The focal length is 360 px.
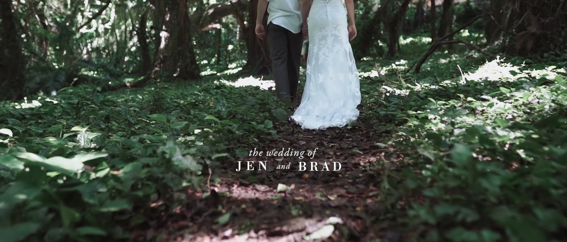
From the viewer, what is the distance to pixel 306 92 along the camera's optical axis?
339 cm

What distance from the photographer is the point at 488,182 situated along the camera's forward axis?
1.14 meters

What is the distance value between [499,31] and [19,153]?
30.7 ft

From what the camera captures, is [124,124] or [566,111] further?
[124,124]

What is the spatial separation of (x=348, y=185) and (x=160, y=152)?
0.88 meters

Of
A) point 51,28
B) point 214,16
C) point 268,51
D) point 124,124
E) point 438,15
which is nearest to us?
point 124,124

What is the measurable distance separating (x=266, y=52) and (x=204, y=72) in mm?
4467

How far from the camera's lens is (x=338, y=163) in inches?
79.7

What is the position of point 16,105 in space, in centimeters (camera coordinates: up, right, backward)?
(19, -319, -425)

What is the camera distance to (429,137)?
163 centimetres

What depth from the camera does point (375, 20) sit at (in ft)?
35.3

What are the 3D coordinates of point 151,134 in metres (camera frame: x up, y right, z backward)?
(-0.09, -0.89, -2.42)

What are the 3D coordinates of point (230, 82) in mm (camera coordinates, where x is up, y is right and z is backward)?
(716, -986, -6652)

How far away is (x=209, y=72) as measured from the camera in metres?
12.3

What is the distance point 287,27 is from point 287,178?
221cm

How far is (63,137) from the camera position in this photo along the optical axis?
2.35m

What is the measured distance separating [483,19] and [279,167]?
57.8ft

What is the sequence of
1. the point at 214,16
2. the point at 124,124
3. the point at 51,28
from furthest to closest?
the point at 51,28 → the point at 214,16 → the point at 124,124

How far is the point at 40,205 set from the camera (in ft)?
3.82

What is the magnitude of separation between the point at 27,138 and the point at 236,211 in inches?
70.3

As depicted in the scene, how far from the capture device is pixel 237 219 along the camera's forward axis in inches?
54.9

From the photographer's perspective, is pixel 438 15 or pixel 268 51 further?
pixel 438 15

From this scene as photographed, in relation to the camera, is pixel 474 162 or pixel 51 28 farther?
pixel 51 28
